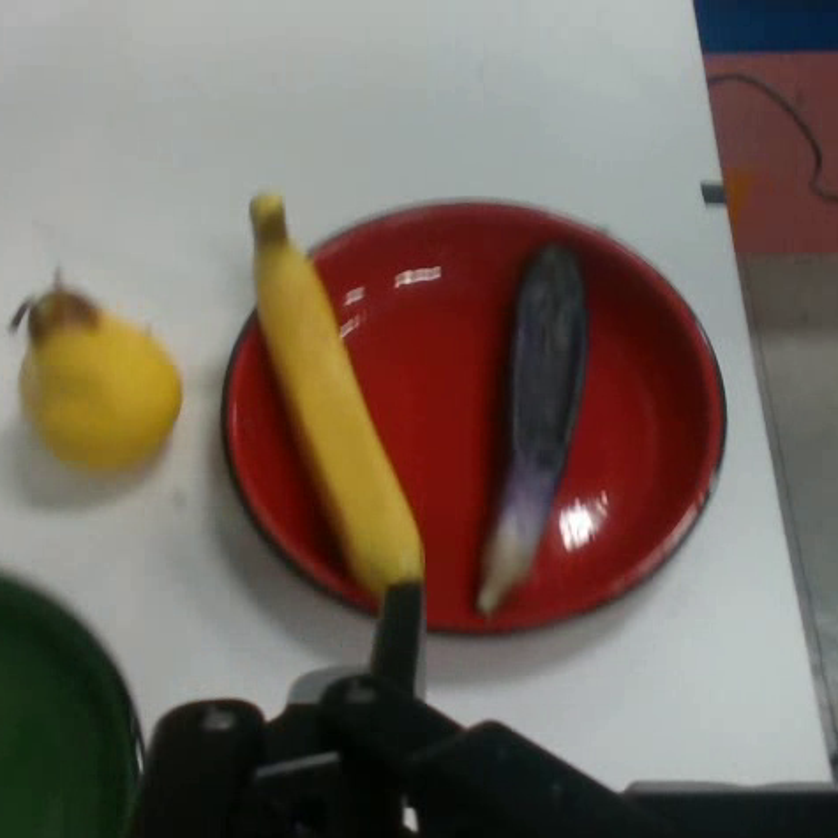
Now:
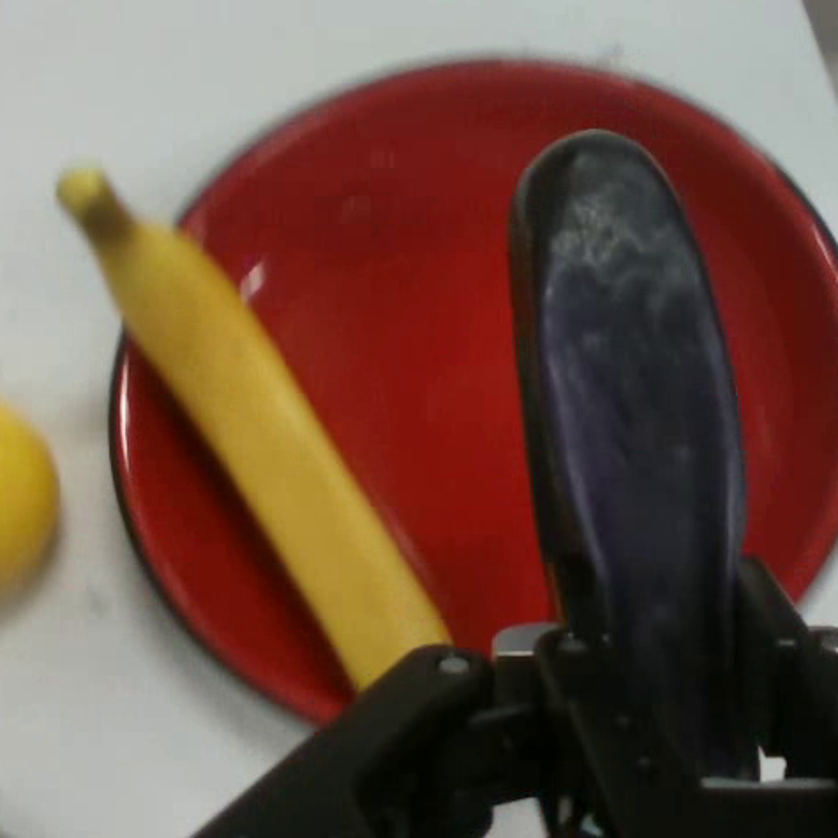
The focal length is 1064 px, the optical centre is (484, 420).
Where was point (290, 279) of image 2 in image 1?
[364, 316]
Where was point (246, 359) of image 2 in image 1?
[331, 345]
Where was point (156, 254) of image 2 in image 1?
[289, 268]
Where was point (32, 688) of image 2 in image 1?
[123, 543]
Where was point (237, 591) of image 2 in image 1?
[289, 494]
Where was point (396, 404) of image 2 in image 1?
[418, 409]
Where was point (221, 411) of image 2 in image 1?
[308, 374]
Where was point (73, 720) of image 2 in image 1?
[147, 568]
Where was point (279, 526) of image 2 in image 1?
[331, 450]
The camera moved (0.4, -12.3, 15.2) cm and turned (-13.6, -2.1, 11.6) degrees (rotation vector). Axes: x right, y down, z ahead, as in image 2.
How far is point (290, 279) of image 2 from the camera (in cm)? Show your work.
In image 1: (364, 316)
Lens distortion: small
Corrected for the turn = (364, 316) rotated by (13.6, 2.1, -11.6) degrees = (353, 77)
Shift in y = 77 - 279 = -202 px
Pixels from centre = 77 - 420 = -343 px
Depth = (focal length * move down - pixels from centre * move ahead) / shift = (1064 * (-12.3) - (-343) * 15.2) / (-202) = (-13087.2 - (-5213.6)) / (-202) = -7873.6 / (-202) = 39.0 cm
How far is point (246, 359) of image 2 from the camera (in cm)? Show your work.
In image 1: (331, 345)
Lens distortion: small
Corrected for the turn = (331, 345) rotated by (13.6, 2.1, -11.6) degrees = (326, 115)
Shift in y = 115 - 359 = -244 px
Pixels from centre = 115 - 420 = -305 px
Depth = (focal length * move down - pixels from centre * move ahead) / shift = (1064 * (-12.3) - (-305) * 15.2) / (-244) = (-13087.2 - (-4636)) / (-244) = -8451.2 / (-244) = 34.6 cm
